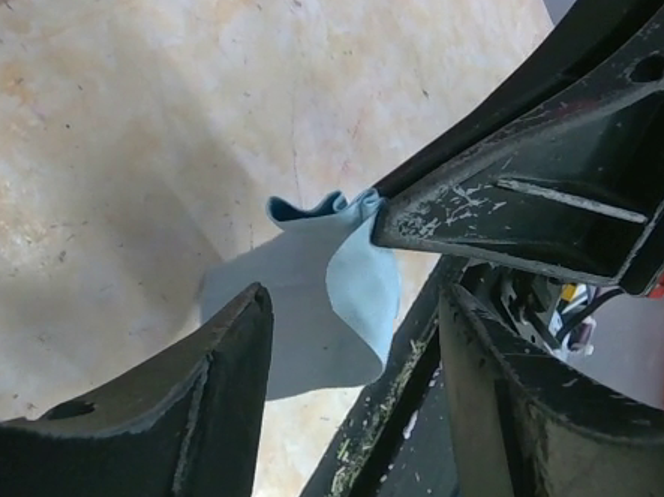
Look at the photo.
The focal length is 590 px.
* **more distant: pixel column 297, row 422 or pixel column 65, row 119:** pixel column 297, row 422
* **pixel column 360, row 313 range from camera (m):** 0.156
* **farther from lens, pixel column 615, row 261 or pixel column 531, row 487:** pixel column 615, row 261
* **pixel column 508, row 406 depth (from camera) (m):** 0.082
